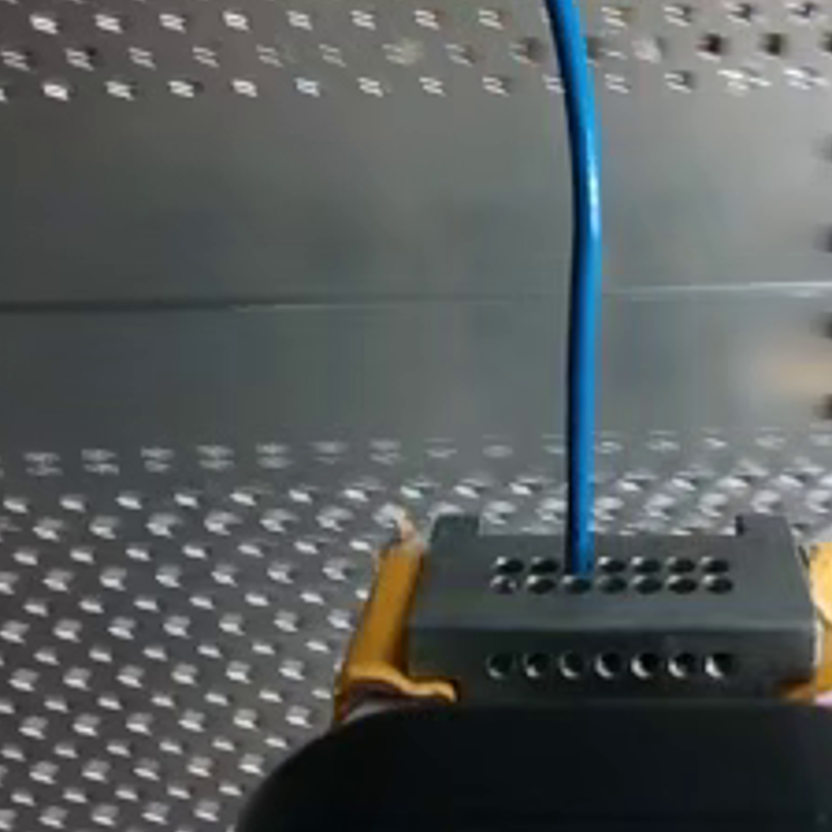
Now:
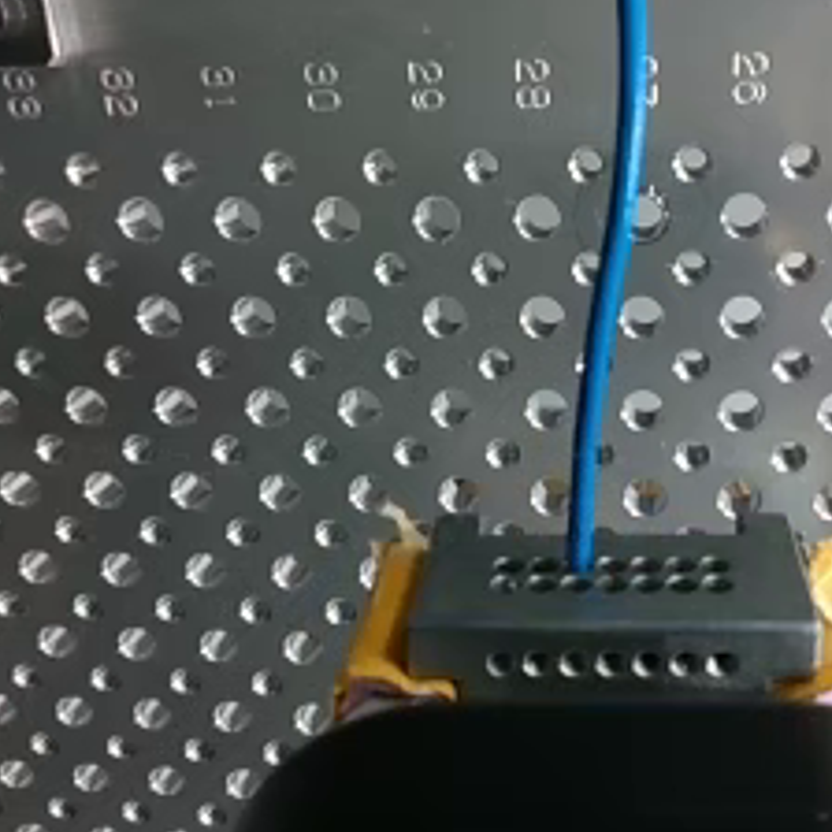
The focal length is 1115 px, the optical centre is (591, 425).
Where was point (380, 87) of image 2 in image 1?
out of view
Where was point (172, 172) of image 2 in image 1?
out of view
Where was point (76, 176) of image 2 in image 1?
out of view
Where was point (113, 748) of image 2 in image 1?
out of view
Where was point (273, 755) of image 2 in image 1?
out of view
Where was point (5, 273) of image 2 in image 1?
out of view
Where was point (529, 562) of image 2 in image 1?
on the gripper
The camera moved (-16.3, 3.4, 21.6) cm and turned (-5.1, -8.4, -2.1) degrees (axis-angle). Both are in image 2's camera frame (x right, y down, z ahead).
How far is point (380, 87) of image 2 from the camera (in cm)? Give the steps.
Match in image 1: out of view, so can't triangulate
Estimated depth ≈ 21.0 cm
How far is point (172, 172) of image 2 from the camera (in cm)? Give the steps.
Match in image 1: out of view, so can't triangulate
Estimated depth ≈ 22.0 cm
